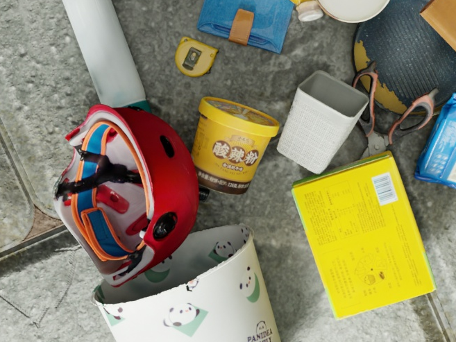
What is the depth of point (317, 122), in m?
0.879
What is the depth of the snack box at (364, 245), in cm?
94.0
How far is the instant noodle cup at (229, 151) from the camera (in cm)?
92.6
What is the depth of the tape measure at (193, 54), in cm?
95.6
